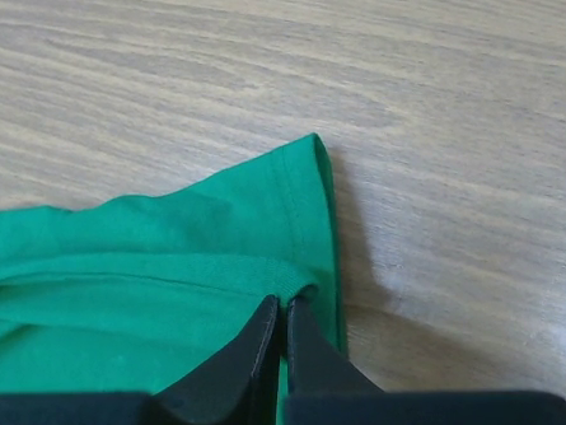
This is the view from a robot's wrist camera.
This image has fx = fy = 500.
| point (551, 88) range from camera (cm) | 17.4 |
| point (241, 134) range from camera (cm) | 22.1 |
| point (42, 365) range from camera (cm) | 23.3 |
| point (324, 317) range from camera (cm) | 18.3 |
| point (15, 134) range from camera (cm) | 27.7 |
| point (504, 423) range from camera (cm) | 3.1 |
